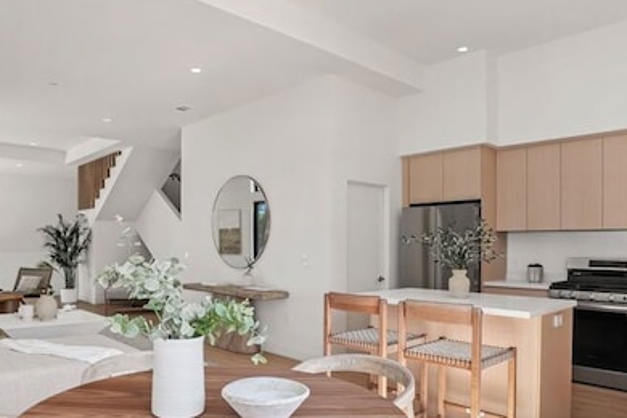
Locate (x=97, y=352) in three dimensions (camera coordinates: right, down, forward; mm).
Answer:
(-1543, 1025, 3381)

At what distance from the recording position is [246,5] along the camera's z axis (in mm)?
3828

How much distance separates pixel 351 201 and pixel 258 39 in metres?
1.90

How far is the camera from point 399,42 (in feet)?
16.3

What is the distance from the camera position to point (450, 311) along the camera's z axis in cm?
271

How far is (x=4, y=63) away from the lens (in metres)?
4.61

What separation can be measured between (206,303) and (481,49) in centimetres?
457

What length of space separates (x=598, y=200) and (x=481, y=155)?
110cm

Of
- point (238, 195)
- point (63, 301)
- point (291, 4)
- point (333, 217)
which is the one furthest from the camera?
point (63, 301)

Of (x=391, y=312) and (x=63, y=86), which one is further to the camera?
(x=63, y=86)

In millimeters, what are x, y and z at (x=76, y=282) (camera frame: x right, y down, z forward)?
(-4911, 1514, 9885)

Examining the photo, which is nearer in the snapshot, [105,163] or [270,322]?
[270,322]

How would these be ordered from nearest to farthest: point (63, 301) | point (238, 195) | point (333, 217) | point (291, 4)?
point (291, 4) → point (333, 217) → point (238, 195) → point (63, 301)

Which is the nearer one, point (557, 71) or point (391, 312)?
point (391, 312)

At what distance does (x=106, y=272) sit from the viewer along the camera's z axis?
1402 mm

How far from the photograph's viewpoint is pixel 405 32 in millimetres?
4728

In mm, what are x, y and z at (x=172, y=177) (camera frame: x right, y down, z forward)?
(-2659, -575, 9281)

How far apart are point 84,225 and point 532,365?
8.93 meters

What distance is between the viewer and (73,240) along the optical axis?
980 centimetres

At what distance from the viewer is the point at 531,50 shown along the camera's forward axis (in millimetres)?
5204

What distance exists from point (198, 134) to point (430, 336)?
4434mm

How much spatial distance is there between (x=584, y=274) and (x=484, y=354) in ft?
8.47

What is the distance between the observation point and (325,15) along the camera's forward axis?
4.37 metres
